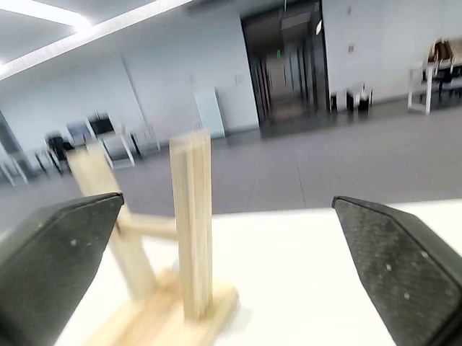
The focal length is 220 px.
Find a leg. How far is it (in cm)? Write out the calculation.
Position in the image: (193, 224)
Opposite edges: (176, 225), (212, 223)
Span in pixels = sqrt((212 - 176)**2 + (225 - 223)**2) = 36 px
Actual span ~ 3.8 cm
Distance from the camera = focal length * actual span / span in pixels = 220 * 3.8 / 36 = 23.2 cm
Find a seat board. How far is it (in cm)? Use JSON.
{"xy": [162, 320], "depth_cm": 29.0}
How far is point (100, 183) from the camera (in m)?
0.259
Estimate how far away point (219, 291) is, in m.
0.299
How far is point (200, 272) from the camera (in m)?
0.241
